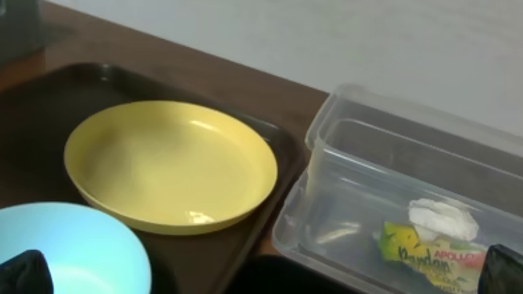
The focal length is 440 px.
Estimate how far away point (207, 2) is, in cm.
62.8
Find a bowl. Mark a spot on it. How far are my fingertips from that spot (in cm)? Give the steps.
Where the fingertips would meet: at (255, 288), depth ≈ 9.5 cm
Bowl: at (172, 165), depth ≈ 39.9 cm
Forward = object depth − fingertip depth = 39.9 − 9.5 = 30.4 cm
Right of the fingertips ≈ -7.7 cm
Down from the fingertips ≈ -0.1 cm
Straight-line distance = √(forward² + right² + down²) = √(30.4² + (-7.7)² + (-0.1)²) = 31.4 cm
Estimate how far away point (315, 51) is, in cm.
59.9
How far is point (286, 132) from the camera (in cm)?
47.8
